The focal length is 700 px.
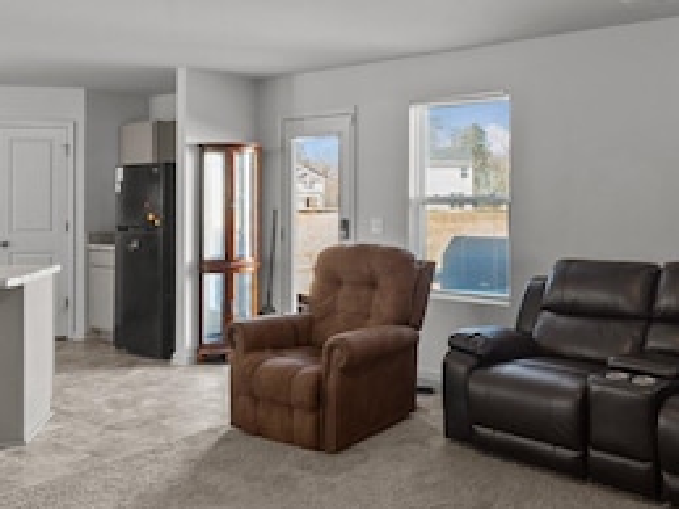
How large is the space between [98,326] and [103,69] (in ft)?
8.46

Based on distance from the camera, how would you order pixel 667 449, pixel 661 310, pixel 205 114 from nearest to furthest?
pixel 667 449
pixel 661 310
pixel 205 114

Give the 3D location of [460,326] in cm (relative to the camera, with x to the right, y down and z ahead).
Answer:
(94, 53, 517)

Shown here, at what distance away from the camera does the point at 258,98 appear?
652 cm

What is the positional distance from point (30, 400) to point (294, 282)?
2436 mm

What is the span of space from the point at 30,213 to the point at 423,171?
4.09 metres

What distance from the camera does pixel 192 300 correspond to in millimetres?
6299

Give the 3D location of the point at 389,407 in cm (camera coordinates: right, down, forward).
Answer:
(33, 89, 416)

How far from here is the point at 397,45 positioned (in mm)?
4969

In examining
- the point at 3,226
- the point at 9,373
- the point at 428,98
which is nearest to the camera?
the point at 9,373

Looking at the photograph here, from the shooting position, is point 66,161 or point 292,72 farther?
point 66,161

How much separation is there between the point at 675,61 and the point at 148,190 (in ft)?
14.8

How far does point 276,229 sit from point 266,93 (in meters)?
1.24

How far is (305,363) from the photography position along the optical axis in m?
4.01

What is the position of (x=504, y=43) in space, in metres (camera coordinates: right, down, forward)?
(1.19, -1.50, 4.74)

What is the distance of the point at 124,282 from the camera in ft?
22.2

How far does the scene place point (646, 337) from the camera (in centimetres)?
349

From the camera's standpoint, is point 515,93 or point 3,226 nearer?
point 515,93

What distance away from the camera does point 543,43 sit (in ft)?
14.8

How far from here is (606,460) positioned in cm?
306

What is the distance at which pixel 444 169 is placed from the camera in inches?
207

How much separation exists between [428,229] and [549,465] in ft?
7.94
